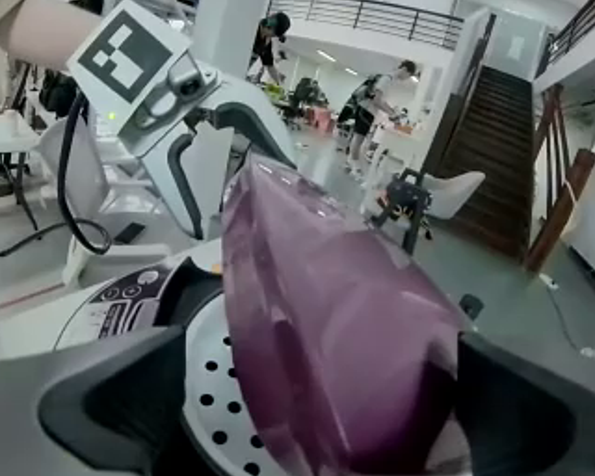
Input: Point column 501, row 134 — depth? Tell me briefly.
Output: The camera depth at point column 501, row 134 is 3.30 meters.
Input: Could you figure out which of point column 473, row 238 and point column 367, row 185 is farther away? Use a full sentence.
Output: When point column 473, row 238 and point column 367, row 185 are compared by camera distance, the farther is point column 367, row 185.
Input: How far back from the lens is point column 157, row 391? Use a full sentence.
Output: Along the camera's viewing axis, point column 157, row 391 is 0.07 meters out.
Input: depth of point column 454, row 82
Use a full sentence.
Output: The camera is separated from point column 454, row 82 by 2.21 meters.
Input: What's the camera's distance to point column 190, row 428? Use a full sentence.
Output: The camera's distance to point column 190, row 428 comes out to 0.14 meters.
Input: how far apart point column 480, row 110 and point column 190, row 428
Use a full sentence.
Output: The real-world distance between point column 480, row 110 and point column 190, row 428 is approximately 4.99 meters.
Input: Determine the distance from point column 501, row 134 to point column 454, row 82. Use a full sentence.
Output: The distance separating point column 501, row 134 and point column 454, row 82 is roughly 1.81 meters.
